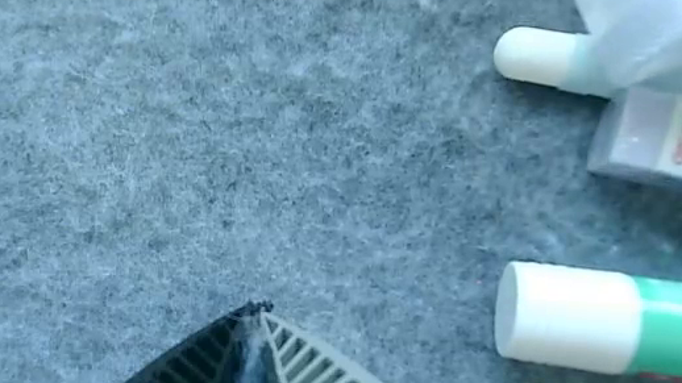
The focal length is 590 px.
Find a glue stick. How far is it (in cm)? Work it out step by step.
Position in the image: (601, 319)
Edges: (590, 370), (602, 271)
Apparent span = √((602 − 590)² + (370 − 271)²) = 100 px
True span ≈ 1.9 cm
Depth = focal length × true span / apparent span = 590 × 1.9 / 100 = 11.2 cm
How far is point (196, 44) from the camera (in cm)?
14.6
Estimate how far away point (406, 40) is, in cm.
13.7
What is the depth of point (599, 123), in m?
0.13
